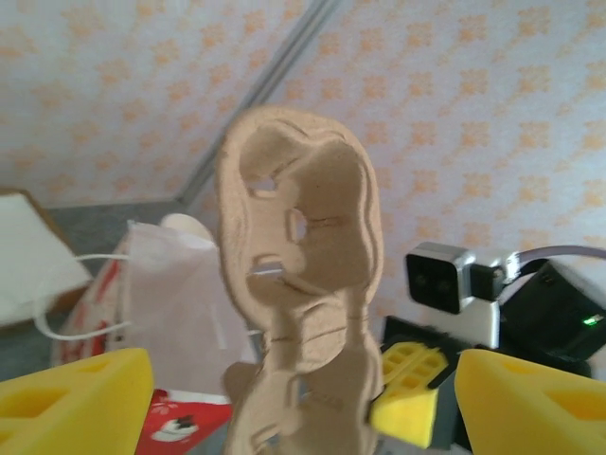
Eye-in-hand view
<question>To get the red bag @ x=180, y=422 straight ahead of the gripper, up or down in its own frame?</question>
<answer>Down</answer>
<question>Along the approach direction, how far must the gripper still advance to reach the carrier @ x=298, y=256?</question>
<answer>123 mm</answer>
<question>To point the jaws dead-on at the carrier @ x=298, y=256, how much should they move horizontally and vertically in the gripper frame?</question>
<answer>3 mm to the left / 40 mm down</answer>
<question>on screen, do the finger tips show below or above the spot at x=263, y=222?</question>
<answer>Below</answer>
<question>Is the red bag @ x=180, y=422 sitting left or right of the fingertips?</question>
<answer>Left</answer>
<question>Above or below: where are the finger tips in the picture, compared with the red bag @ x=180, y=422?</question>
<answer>Above</answer>
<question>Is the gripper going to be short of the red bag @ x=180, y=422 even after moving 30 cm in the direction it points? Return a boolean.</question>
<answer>False</answer>
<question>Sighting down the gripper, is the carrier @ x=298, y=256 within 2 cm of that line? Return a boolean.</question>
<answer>False</answer>
